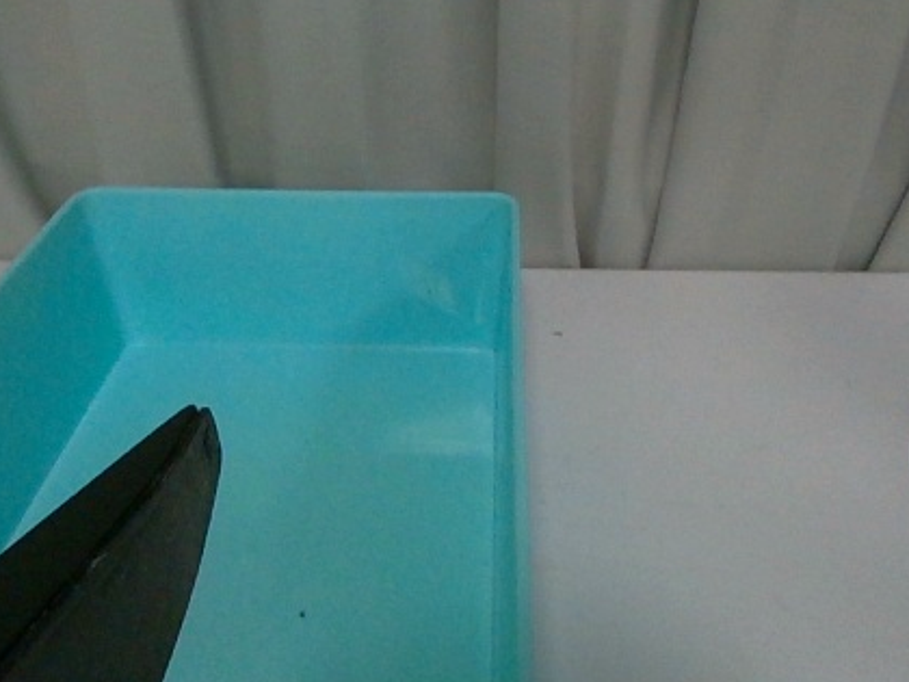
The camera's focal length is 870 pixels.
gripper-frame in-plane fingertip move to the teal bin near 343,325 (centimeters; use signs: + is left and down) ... [+8.4, +22.6]
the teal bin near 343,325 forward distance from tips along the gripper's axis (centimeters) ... 32.6
